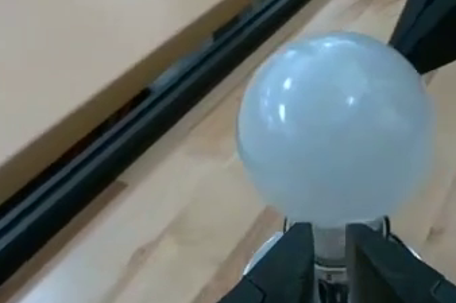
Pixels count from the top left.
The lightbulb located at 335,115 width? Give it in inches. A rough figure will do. 2 in
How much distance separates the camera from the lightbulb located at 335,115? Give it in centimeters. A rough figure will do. 10 cm
